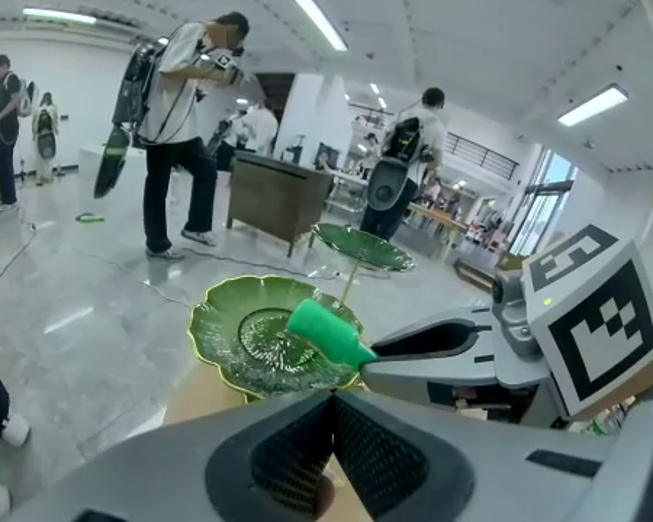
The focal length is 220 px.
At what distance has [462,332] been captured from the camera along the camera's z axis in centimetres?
15.5

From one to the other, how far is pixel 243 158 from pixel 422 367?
82.88 inches

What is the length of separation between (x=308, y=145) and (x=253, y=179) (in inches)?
105.90

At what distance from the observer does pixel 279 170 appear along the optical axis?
67.72 inches

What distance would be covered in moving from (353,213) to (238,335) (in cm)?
393.1

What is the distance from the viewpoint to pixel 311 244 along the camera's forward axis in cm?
225.5

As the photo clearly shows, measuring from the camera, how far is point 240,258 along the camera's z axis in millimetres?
1635

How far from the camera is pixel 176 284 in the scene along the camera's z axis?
114.2 cm

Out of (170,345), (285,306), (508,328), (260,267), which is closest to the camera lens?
(508,328)

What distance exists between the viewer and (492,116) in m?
2.66

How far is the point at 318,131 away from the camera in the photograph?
13.049 feet

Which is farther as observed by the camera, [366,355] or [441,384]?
[366,355]

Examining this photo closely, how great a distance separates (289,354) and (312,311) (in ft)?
0.29

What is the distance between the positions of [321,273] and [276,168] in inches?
36.94

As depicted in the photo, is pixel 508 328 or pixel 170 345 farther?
pixel 170 345

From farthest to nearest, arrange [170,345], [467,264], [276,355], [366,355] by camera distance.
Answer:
[467,264] > [170,345] > [276,355] > [366,355]

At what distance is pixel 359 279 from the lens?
1.93 metres

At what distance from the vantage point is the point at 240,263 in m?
1.58

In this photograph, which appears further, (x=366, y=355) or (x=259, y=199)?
(x=259, y=199)

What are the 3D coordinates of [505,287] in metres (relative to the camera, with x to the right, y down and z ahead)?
(0.121, 0.016, 0.123)

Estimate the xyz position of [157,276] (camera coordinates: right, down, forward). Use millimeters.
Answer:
(-1028, 75, 1150)

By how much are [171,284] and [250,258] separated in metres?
0.65

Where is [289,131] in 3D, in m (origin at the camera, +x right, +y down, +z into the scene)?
(-0.775, -2.731, 4.270)
